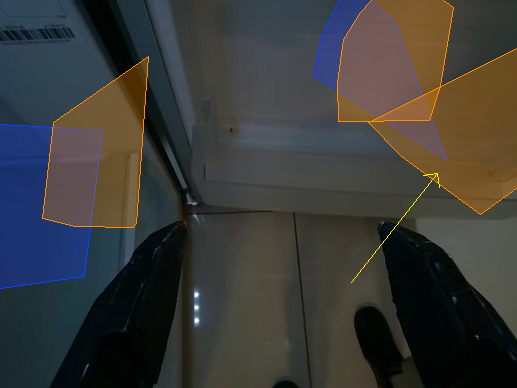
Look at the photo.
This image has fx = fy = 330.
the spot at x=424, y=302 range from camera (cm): 8.0
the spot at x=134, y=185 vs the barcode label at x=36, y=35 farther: spot at x=134, y=185
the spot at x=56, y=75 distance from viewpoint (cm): 28.2
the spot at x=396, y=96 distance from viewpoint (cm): 35.5
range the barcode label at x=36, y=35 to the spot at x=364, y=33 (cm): 26.1
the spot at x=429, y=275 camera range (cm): 7.9
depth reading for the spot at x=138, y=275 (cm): 7.8
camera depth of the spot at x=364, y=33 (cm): 28.5
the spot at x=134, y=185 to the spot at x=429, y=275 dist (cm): 38.3
